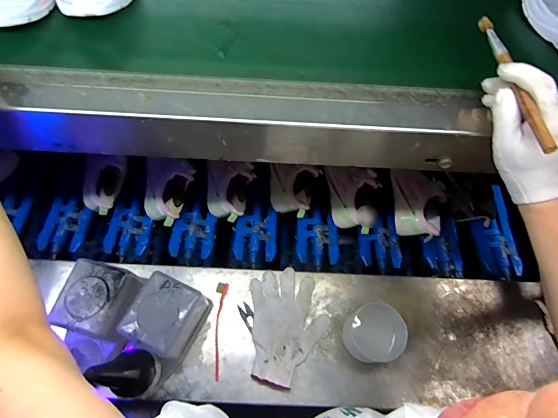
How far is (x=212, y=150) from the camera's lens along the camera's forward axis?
1.311ft

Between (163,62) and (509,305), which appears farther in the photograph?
(509,305)

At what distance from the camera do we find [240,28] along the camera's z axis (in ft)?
1.380

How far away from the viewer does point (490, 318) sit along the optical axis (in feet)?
2.129

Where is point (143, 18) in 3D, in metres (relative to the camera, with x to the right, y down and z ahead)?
(-0.178, -0.249, 0.429)

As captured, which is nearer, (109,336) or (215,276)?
(109,336)

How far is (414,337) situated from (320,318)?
0.595 ft

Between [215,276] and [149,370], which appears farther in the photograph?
[215,276]

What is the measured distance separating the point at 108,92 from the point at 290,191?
1.458 ft

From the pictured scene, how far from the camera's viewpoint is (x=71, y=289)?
0.544 m

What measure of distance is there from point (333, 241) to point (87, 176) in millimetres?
575

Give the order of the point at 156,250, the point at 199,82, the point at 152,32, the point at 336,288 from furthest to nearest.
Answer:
the point at 156,250 > the point at 336,288 > the point at 152,32 > the point at 199,82

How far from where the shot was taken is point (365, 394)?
1.934ft

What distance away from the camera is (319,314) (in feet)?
2.086

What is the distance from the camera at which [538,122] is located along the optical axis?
29.4cm

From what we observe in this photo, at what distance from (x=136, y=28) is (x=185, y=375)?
1.817ft

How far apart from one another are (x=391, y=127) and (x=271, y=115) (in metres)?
0.130

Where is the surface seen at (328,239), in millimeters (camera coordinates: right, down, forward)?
(112, 69, 741)

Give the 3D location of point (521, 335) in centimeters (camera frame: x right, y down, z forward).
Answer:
(47.1, 24.7, 63.7)

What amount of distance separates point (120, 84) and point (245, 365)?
49.4 cm

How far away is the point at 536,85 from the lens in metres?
0.301

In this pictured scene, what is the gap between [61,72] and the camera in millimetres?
375

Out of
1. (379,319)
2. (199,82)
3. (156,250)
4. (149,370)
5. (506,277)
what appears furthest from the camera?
(156,250)
